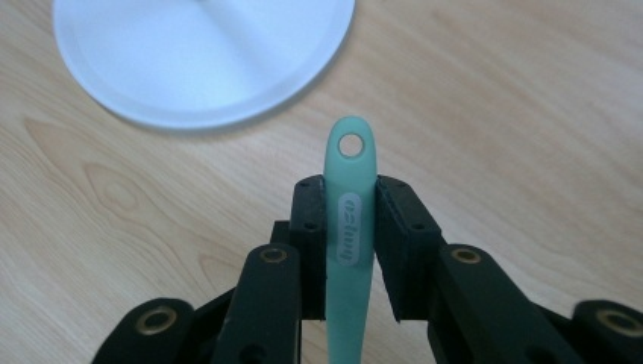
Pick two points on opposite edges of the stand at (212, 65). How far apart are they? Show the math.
Actual size ≈ 17.0 cm
Edge pixels: (67, 65), (325, 65)
Apparent size = 325 − 67 = 258 px
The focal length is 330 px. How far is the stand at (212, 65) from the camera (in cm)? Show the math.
Depth = focal length × actual size ÷ apparent size = 330 × 17.0 ÷ 258 = 21.7 cm
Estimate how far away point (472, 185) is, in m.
0.20
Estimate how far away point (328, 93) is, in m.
0.22
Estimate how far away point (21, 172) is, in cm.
20.9
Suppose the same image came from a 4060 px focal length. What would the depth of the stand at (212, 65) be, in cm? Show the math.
Depth = focal length × actual size ÷ apparent size = 4060 × 17.0 ÷ 258 = 267.5 cm
